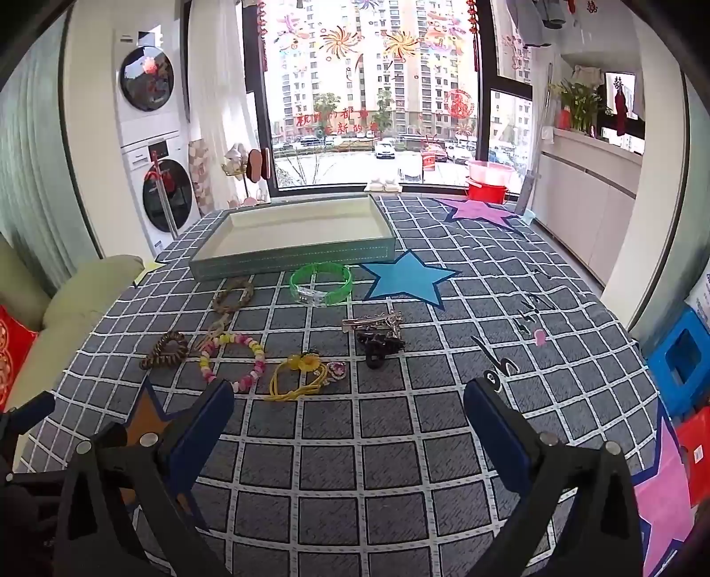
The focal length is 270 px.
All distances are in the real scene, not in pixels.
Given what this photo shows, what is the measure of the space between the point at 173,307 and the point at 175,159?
67.45 inches

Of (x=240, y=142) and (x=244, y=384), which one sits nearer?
(x=244, y=384)

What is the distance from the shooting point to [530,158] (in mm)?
1583

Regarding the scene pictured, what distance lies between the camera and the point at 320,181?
209.5cm

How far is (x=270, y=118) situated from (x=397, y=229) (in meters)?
2.003

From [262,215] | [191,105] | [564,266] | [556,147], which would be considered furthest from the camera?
[191,105]

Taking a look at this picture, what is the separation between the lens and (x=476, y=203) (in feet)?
1.847

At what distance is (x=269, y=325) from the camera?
0.903 ft

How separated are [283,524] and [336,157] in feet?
7.385

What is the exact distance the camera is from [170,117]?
1.196 metres

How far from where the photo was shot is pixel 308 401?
0.203m

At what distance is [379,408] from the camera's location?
0.195 metres

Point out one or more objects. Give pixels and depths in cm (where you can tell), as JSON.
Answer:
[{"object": "brown wooden bead bracelet", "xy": [164, 351]}, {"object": "braided tan cord bracelet", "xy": [233, 293]}, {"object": "translucent green plastic bangle", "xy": [322, 284]}, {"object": "pink-and-yellow beaded bracelet", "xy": [233, 360]}, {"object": "small pink gem charm", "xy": [338, 369], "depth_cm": 22.1}, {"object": "grey grid-patterned tablecloth", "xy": [400, 444], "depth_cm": 17.0}]

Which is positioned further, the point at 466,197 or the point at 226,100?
the point at 466,197

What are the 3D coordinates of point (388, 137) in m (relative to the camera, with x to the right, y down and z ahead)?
(0.321, -1.282, 1.823)

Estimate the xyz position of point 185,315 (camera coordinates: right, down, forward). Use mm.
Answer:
(-199, 16, 294)

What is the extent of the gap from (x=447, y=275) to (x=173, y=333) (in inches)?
13.00

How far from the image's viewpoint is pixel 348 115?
1.732 m
